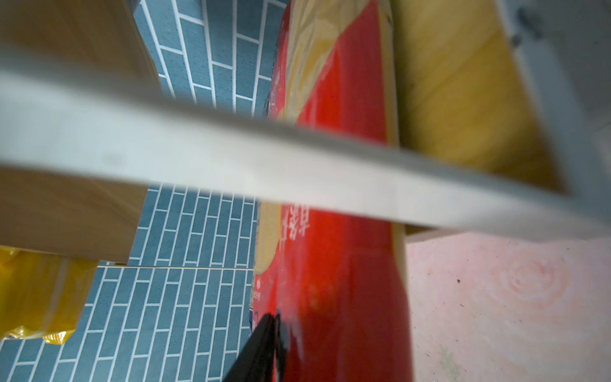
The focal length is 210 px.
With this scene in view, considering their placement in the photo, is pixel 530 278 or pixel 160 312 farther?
pixel 160 312

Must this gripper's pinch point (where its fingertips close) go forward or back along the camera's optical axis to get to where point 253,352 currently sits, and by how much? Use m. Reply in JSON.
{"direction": "back", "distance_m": 0.024}

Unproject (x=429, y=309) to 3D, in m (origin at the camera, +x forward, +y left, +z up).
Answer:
(0.239, -0.132, -0.114)

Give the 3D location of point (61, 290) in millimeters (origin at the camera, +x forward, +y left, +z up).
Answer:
(172, 199, -67)

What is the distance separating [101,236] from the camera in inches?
7.72

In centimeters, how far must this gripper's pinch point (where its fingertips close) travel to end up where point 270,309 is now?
2.4

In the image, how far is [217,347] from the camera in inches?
26.57

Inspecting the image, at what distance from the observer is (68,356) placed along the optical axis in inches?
22.25

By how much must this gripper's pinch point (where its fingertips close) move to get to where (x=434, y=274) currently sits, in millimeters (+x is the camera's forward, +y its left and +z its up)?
(145, -138, -27)

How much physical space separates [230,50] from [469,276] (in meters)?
0.45

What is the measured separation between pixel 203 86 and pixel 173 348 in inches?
27.04

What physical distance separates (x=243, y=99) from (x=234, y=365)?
19.29 inches

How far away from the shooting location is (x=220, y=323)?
2.287 ft

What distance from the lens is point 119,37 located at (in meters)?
0.19

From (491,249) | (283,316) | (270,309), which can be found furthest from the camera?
(491,249)

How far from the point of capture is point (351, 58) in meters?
0.06

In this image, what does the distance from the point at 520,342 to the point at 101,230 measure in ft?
1.17

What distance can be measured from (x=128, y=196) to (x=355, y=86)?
26.7 cm

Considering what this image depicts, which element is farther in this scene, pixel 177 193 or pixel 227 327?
pixel 177 193

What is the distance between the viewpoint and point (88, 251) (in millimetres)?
184

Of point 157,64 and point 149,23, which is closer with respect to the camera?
point 149,23

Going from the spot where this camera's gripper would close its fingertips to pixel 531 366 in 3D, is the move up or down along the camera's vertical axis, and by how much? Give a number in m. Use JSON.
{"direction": "down", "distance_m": 0.062}

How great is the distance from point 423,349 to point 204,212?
2.478 feet

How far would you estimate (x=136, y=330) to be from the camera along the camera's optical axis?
24.62 inches

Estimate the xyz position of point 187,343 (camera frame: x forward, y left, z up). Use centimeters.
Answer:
(65.3, 37.3, -40.9)

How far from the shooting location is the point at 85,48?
0.16 metres

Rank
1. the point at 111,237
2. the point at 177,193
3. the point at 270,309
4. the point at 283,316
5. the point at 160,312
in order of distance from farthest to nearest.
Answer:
the point at 177,193, the point at 160,312, the point at 111,237, the point at 270,309, the point at 283,316
